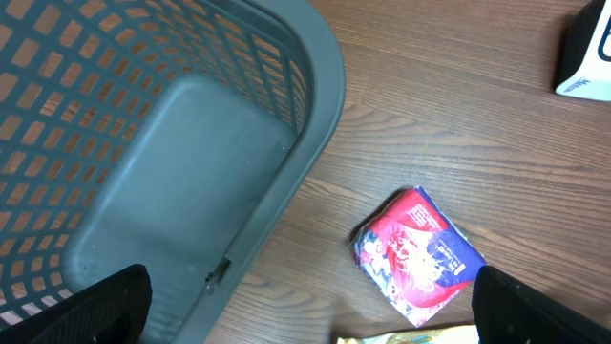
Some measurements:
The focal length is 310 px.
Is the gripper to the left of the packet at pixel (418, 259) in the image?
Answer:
Yes
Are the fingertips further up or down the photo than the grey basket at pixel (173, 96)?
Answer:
Down
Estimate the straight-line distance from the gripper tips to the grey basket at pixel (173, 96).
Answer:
43.7 centimetres
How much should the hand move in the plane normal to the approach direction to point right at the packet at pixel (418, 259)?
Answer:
13.6 centimetres to the right, 18.8 centimetres down
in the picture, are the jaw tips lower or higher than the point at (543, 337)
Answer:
Higher
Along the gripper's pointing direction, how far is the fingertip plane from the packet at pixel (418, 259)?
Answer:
22.1 centimetres
